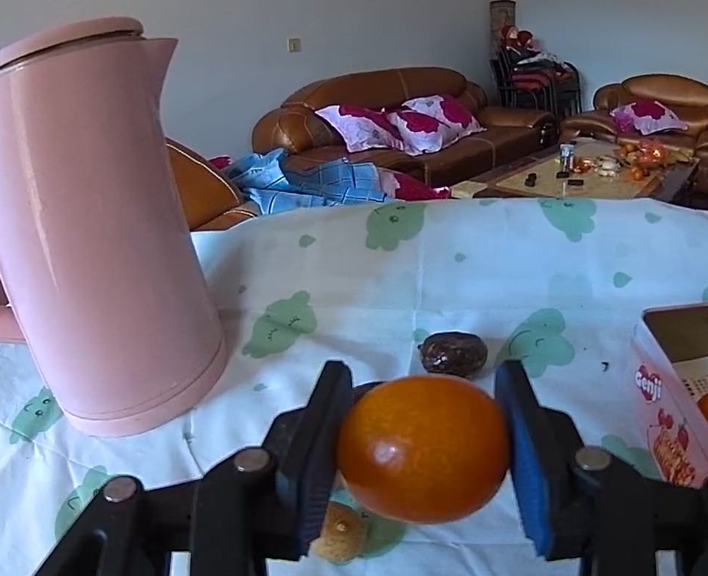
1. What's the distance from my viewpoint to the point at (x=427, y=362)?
25.7 centimeters.
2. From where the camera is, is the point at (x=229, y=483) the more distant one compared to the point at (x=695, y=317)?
Nope.
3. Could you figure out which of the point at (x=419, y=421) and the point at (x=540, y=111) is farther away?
The point at (x=540, y=111).
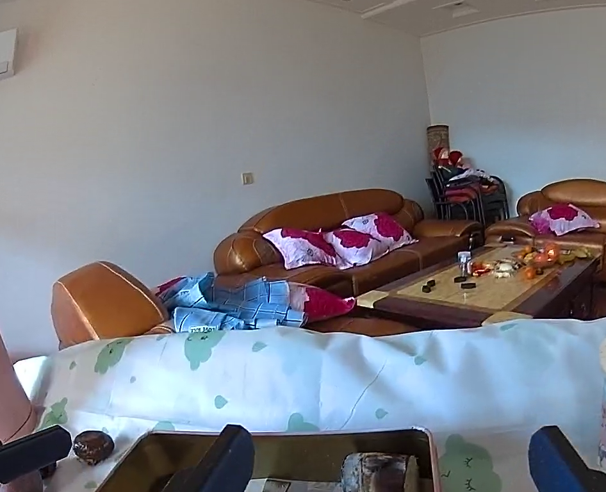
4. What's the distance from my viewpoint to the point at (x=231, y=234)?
295.2 centimeters.
